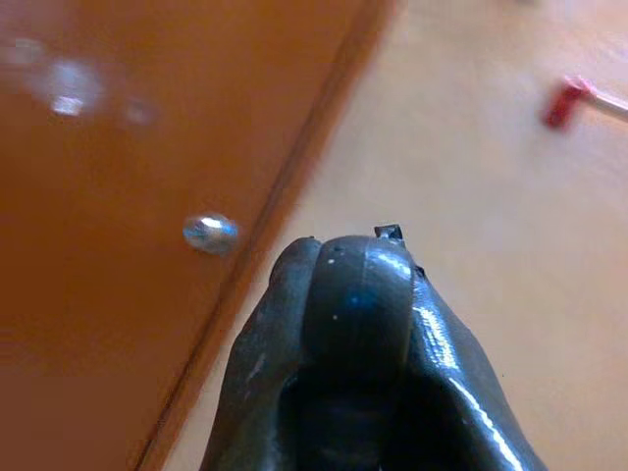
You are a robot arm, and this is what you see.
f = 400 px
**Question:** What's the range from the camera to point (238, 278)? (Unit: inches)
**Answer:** about 22.9 inches

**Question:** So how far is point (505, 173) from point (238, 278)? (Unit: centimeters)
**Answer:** about 40.1 centimeters

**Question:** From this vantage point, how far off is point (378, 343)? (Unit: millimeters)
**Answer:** about 57 millimeters

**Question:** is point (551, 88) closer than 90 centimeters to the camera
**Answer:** yes

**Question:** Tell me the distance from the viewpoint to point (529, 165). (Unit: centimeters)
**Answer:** about 53.5 centimeters

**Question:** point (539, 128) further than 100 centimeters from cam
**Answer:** no

